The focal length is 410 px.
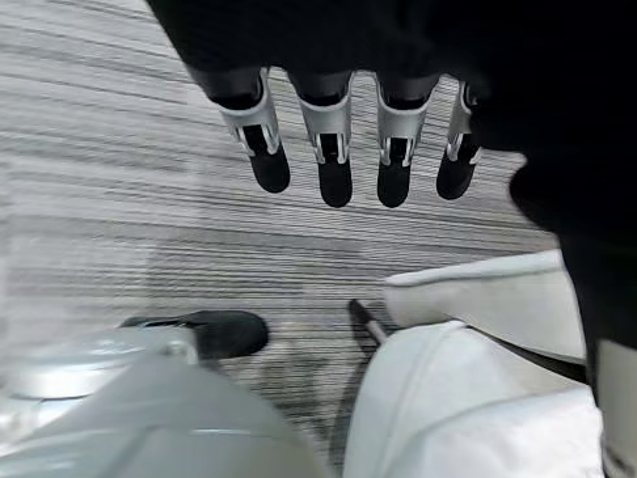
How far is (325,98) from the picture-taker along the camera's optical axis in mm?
128

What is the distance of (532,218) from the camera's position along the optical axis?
6.0 cm

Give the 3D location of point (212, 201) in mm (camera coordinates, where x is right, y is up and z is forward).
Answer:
(-144, 51, 597)

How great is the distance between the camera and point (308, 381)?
24.62 inches

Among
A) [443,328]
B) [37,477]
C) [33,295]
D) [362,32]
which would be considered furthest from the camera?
[33,295]

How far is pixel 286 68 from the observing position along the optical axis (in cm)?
7.8

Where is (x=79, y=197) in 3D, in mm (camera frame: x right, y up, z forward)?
(-303, 51, 571)

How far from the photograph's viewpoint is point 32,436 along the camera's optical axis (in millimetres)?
143

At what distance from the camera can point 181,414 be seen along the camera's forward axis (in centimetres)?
15.7

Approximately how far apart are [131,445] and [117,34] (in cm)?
59.1

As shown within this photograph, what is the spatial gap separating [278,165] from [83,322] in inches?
20.02

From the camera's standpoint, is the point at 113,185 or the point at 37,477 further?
the point at 113,185

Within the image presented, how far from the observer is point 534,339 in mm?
287

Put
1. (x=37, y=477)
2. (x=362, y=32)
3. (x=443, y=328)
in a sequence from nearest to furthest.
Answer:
(x=362, y=32) < (x=37, y=477) < (x=443, y=328)

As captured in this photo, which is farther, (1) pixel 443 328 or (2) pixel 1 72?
(2) pixel 1 72

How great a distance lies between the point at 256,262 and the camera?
1.991ft

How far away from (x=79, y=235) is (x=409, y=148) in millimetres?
534

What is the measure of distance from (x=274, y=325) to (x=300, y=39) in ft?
1.871

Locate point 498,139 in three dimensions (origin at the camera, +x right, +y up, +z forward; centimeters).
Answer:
(2.7, 1.5, 6.0)

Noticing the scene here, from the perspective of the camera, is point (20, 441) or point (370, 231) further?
point (370, 231)

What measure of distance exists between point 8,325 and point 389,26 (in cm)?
63.3

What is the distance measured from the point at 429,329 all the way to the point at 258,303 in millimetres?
323

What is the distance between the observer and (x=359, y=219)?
62.9 centimetres
